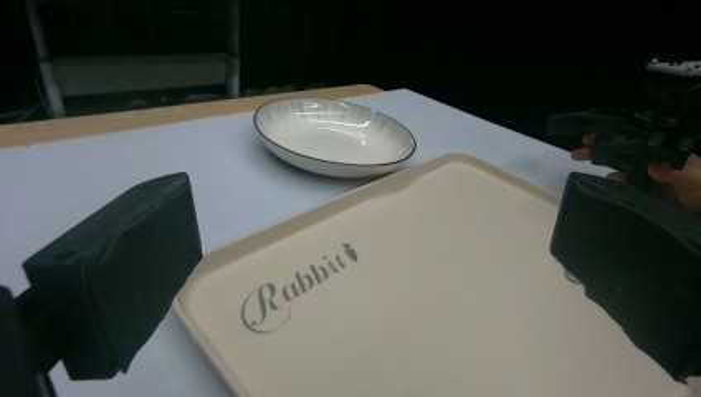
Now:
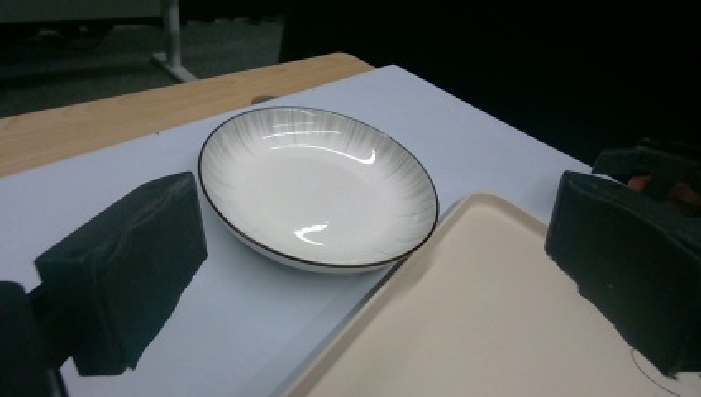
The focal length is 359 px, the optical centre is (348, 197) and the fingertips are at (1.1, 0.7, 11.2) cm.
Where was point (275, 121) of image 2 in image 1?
[304, 105]
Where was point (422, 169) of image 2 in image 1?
[403, 126]
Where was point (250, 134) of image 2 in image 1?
[287, 112]
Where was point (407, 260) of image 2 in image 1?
[389, 176]
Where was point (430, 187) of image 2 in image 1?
[408, 134]
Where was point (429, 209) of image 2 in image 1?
[407, 144]
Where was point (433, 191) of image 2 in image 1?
[412, 137]
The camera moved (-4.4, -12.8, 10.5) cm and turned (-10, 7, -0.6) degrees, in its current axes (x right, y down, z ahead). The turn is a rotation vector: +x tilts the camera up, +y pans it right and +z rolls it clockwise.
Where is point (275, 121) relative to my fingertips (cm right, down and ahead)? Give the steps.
In image 1: (304, 105)
Lens distortion: small
With the camera's turn undone = (304, 105) rotated by (10, -7, 0.6) degrees = (255, 30)
Disparity in y = 30 - 121 = -91 px
Pixels from centre = 30 - 197 = -167 px
Depth = (focal length * move down - pixels from centre * move ahead) / disparity = (359 * (-12.8) - (-167) * 10.5) / (-91) = (-4595.2 - (-1753.5)) / (-91) = -2841.7 / (-91) = 31.2 cm
Right of the camera = (x - centre x) * depth / focal length = (275 - 348) * 31.2 / 359 = -6.3 cm
Down from the camera = (y - centre y) * depth / focal length = (121 - 197) * 31.2 / 359 = -6.6 cm
Offset = (right, down, depth) - fingertips = (-6.3, -6.6, 31.2) - (1.1, 0.7, 11.2) = (-7.4, -7.3, 20.0) cm
Would the fingertips close on that exact spot? no
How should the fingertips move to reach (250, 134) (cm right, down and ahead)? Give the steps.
In image 1: (287, 112)
Lens distortion: small
With the camera's turn undone = (287, 112) rotated by (10, -7, 0.6) degrees = (237, 37)
Disparity in y = 37 - 134 = -97 px
Pixels from centre = 37 - 197 = -160 px
Depth = (focal length * move down - pixels from centre * move ahead) / disparity = (359 * (-12.8) - (-160) * 10.5) / (-97) = (-4595.2 - (-1680)) / (-97) = -2915.2 / (-97) = 30.1 cm
Right of the camera = (x - centre x) * depth / focal length = (250 - 348) * 30.1 / 359 = -8.2 cm
Down from the camera = (y - centre y) * depth / focal length = (134 - 197) * 30.1 / 359 = -5.3 cm
Offset = (right, down, depth) - fingertips = (-8.2, -5.3, 30.1) - (1.1, 0.7, 11.2) = (-9.3, -6.0, 18.9) cm
Would the fingertips close on that exact spot? no
